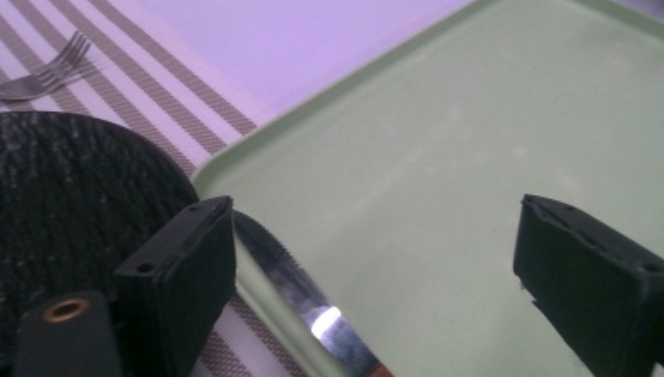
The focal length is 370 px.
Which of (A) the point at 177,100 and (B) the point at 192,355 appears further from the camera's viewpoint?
(A) the point at 177,100

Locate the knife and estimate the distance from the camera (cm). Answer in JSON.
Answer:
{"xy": [320, 312], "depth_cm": 16.4}

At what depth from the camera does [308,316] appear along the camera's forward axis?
0.163 meters

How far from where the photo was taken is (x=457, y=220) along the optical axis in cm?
19.5

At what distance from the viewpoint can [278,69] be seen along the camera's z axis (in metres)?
0.265

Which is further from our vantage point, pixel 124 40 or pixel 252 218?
pixel 124 40

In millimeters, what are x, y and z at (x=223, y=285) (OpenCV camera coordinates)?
(-26, 23, 88)

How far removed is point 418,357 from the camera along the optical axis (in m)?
0.155

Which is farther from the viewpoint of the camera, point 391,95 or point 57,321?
point 391,95

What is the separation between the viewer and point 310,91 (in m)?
0.252

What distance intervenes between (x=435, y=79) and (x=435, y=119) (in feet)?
0.130

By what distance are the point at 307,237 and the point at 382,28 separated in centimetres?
19.8

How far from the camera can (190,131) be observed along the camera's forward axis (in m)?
0.227

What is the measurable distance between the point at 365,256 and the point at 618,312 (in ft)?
0.400

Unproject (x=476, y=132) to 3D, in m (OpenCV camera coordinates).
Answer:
(0.091, -0.035, 0.233)

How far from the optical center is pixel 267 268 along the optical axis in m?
0.174

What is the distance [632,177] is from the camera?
21.7 centimetres

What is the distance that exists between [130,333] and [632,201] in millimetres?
252
